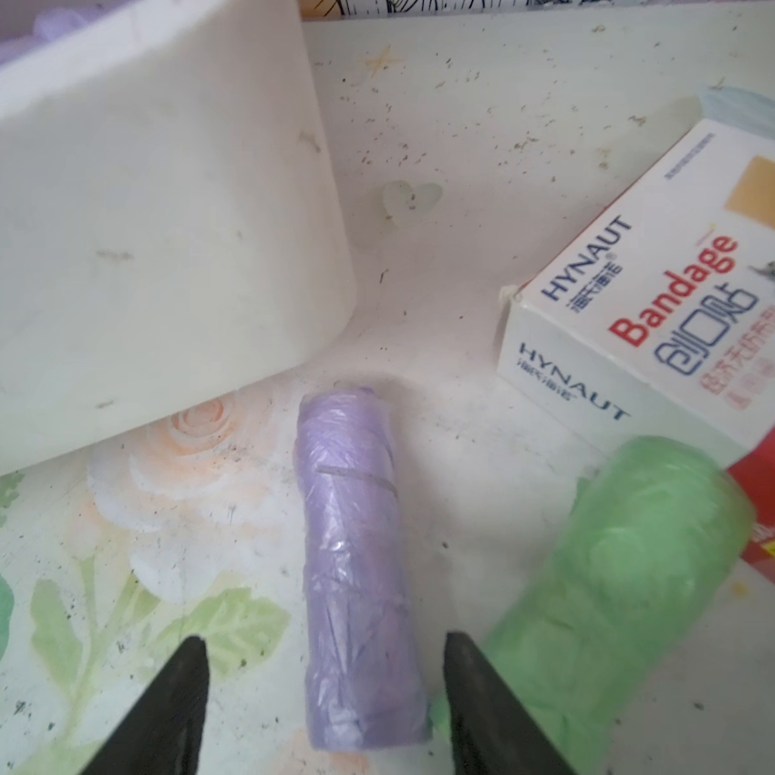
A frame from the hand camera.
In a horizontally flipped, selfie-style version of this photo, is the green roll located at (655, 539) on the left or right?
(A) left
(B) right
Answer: (A) left
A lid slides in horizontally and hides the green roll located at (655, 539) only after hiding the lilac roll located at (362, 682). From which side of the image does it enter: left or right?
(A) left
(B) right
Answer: (A) left
